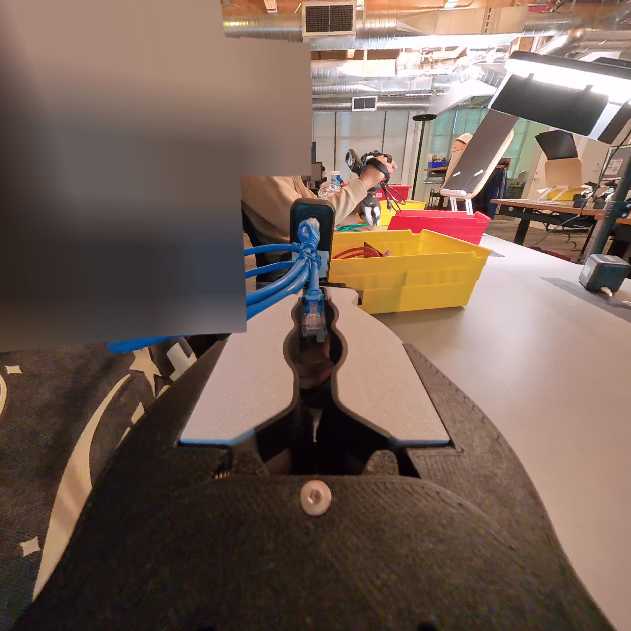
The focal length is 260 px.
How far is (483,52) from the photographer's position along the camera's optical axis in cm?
406.0

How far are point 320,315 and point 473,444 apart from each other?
0.089m

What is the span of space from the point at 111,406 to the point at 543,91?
3.198 ft

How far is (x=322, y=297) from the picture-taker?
142 millimetres

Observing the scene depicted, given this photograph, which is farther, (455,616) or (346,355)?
(346,355)

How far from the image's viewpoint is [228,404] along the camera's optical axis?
2.82 inches

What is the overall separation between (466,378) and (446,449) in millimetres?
293

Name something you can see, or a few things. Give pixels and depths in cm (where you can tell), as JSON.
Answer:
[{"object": "small grey box", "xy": [604, 273], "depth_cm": 51.6}, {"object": "yellow bin", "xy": [409, 283], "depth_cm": 42.8}, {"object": "red bin", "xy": [440, 225]}]

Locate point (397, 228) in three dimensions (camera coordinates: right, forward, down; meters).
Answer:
(0.267, 0.864, -0.284)

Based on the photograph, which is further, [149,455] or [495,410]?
[495,410]

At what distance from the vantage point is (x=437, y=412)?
0.231 ft

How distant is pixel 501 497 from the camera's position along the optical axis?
54 millimetres

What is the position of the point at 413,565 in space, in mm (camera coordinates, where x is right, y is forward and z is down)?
(16, 42, 40)

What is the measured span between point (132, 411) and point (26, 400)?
6.1 centimetres

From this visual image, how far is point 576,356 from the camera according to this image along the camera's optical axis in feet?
1.137

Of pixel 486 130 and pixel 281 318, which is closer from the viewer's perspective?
pixel 281 318

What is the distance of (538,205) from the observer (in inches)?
83.54

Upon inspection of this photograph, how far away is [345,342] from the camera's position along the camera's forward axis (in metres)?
0.095
